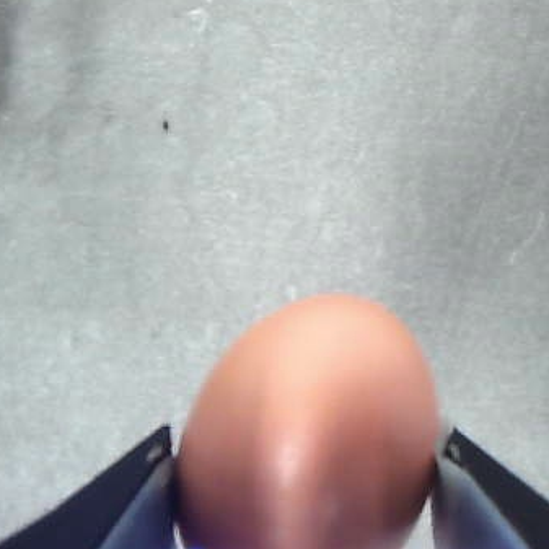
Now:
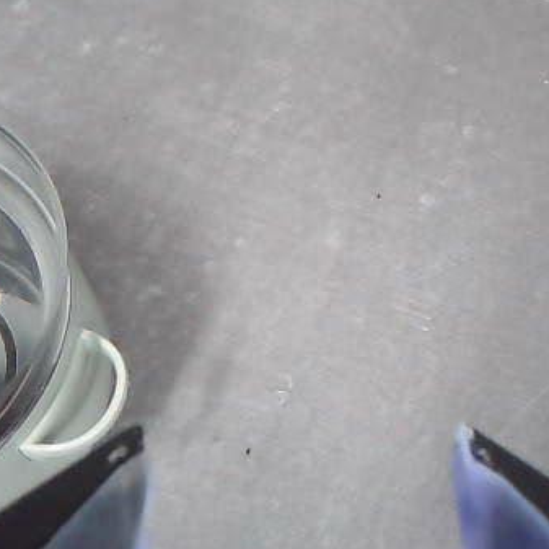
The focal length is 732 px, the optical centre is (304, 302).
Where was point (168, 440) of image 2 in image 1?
[33, 141]
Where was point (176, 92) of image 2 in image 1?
out of view
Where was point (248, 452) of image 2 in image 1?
[166, 126]
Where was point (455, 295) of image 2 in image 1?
out of view
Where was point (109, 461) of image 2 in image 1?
on the gripper
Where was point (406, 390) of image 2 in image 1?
out of view
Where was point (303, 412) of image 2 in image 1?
[242, 37]
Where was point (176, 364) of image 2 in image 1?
[9, 14]
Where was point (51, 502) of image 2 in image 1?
on the gripper
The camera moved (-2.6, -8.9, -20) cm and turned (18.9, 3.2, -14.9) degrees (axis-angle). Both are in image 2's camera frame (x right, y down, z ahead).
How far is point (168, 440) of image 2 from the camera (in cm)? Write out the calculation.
Match in image 1: (33, 141)
Lens distortion: small
Without the rotation = (33, 141) rotated by (-18.9, -3.2, 14.9) degrees = (15, 313)
Parallax in x = 15 − 168 = -153 px
Pixels from centre = 15 − 304 = -289 px
Depth = (focal length × move right − pixels from centre × move ahead) / parallax = (732 × (-2.6) − (-289) × (-20)) / (-153) = (-1903.2 − 5780) / (-153) = -7683.2 / (-153) = 50.2 cm
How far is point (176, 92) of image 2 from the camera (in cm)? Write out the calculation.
Match in image 1: out of view, so can't triangulate
Depth ≈ 63.5 cm
